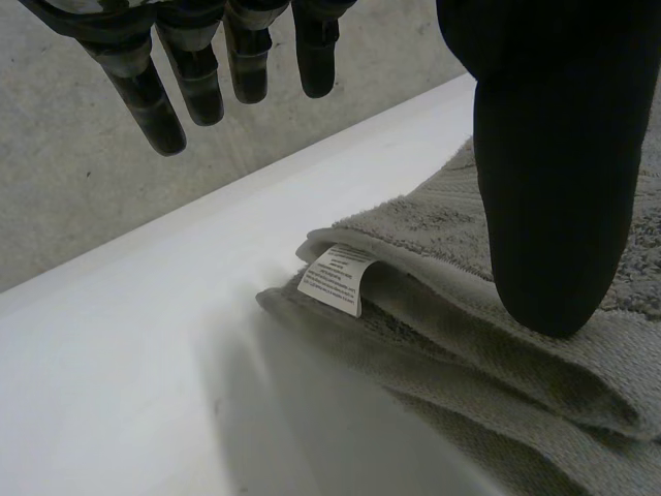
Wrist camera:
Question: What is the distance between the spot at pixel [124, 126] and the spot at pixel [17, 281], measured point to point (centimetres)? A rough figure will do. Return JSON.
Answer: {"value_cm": 27}

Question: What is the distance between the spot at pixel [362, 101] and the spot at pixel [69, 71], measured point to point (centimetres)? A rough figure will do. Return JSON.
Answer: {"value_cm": 45}

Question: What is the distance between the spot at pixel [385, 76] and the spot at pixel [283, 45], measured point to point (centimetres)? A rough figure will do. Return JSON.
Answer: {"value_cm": 20}

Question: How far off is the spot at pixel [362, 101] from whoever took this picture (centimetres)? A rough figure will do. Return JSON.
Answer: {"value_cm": 73}

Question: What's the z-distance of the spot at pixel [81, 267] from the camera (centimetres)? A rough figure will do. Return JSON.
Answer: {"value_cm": 54}

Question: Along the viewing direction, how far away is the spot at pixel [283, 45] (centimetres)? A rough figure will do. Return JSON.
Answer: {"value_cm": 65}

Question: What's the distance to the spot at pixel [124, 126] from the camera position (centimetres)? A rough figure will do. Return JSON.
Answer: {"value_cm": 59}

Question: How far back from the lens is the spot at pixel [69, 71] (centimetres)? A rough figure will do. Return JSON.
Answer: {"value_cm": 54}

